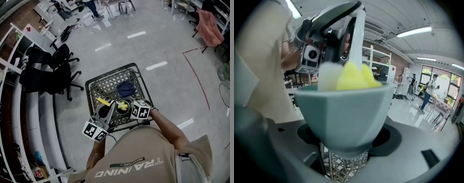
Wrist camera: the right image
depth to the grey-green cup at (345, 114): 0.087 metres
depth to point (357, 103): 0.087 metres
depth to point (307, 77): 1.933 metres
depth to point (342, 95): 0.085 metres
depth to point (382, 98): 0.087 metres
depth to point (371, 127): 0.090 metres
